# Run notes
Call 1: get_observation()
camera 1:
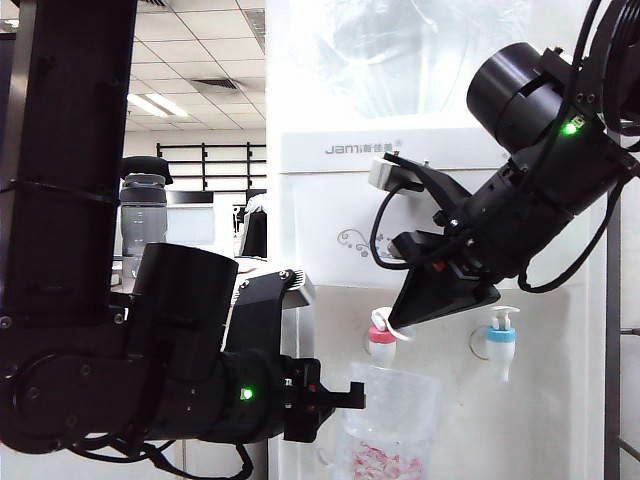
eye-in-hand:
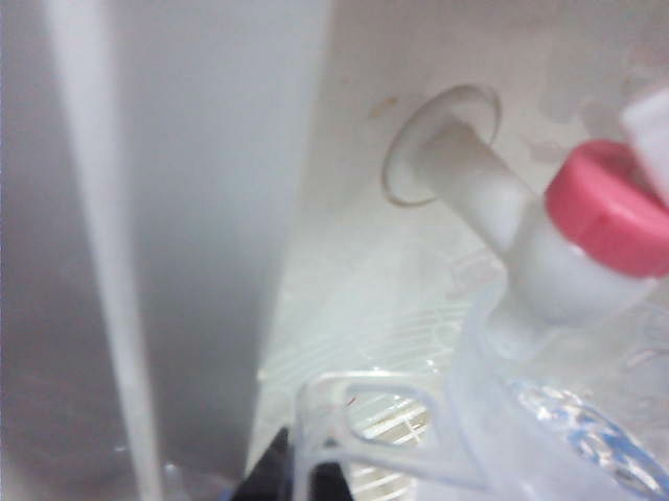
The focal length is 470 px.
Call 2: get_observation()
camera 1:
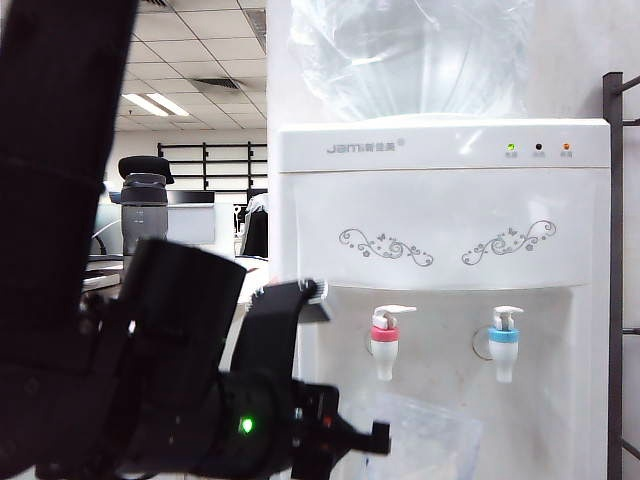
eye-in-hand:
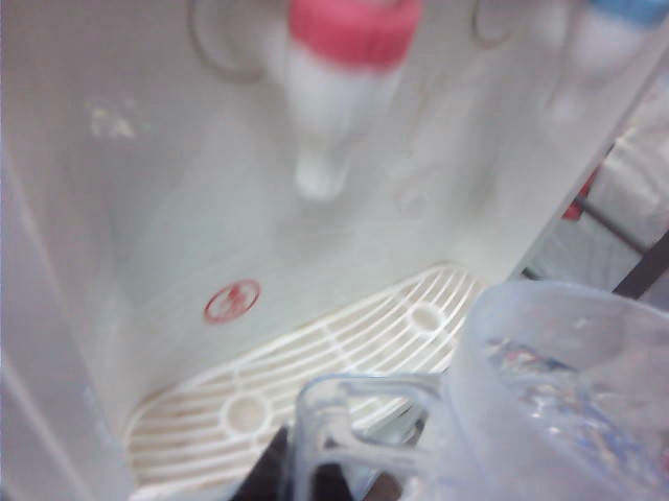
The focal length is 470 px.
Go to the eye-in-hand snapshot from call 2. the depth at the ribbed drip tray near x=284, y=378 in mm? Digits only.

249

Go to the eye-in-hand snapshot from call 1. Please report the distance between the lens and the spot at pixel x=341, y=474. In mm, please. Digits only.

83

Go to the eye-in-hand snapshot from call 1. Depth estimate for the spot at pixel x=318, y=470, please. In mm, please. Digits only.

82

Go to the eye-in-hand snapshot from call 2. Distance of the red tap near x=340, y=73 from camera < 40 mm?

Nope

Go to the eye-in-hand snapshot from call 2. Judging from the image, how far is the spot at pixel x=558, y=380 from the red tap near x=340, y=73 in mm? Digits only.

110

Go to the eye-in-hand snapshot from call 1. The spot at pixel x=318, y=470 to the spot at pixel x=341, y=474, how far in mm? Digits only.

4

